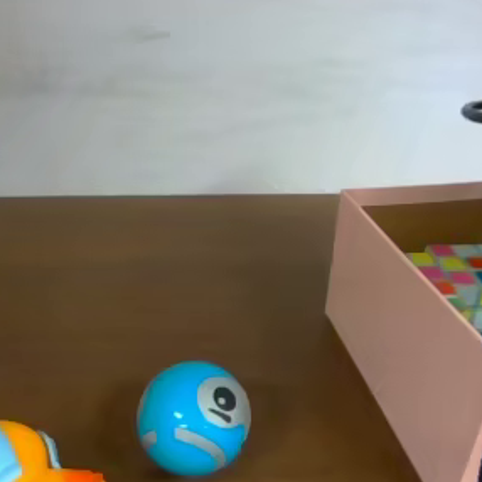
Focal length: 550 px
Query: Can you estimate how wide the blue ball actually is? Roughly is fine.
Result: 6 cm
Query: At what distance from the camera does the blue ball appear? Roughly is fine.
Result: 26 cm
